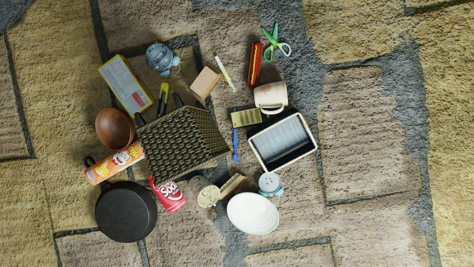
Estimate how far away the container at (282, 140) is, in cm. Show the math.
Edges: (255, 155), (308, 126)
True size across the line of sight ≈ 19.5 cm
Size in pixels = sqrt((308 - 255)^2 + (155 - 126)^2) = 60 px
Focal length ≈ 340 px
Depth = focal length * true size / size in pixels = 340 * 19.5 / 60 = 110.5 cm
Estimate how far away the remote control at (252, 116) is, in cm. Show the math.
Edges: (231, 123), (273, 115)
True size across the line of sight ≈ 14.2 cm
Size in pixels = sqrt((273 - 231)^2 + (123 - 115)^2) = 43 px
Depth = focal length * true size / size in pixels = 340 * 14.2 / 43 = 112.3 cm
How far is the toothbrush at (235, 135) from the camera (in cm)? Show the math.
Edges: (235, 108), (235, 163)
True size across the line of sight ≈ 18.6 cm
Size in pixels = 163 - 108 = 55 px
Depth = focal length * true size / size in pixels = 340 * 18.6 / 55 = 115.0 cm
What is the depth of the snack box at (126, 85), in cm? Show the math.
Edges: (108, 60), (143, 111)
True size across the line of sight ≈ 20.9 cm
Size in pixels = sqrt((143 - 108)^2 + (111 - 60)^2) = 62 px
Depth = focal length * true size / size in pixels = 340 * 20.9 / 62 = 114.6 cm
